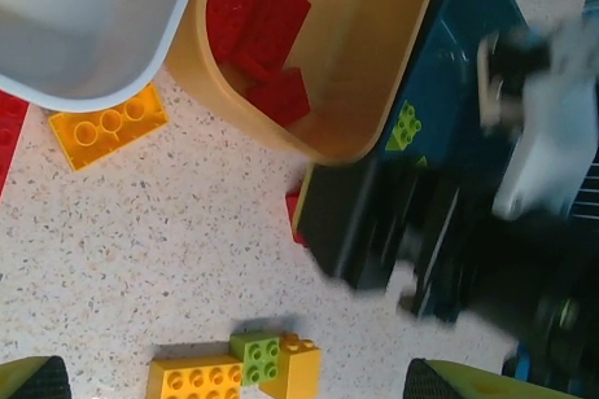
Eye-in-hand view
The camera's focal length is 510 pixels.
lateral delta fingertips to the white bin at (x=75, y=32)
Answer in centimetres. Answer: left: 9.1
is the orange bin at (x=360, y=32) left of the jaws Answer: No.
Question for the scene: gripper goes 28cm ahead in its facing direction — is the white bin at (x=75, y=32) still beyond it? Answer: No.
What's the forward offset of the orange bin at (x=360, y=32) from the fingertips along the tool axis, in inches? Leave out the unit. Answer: 13.5
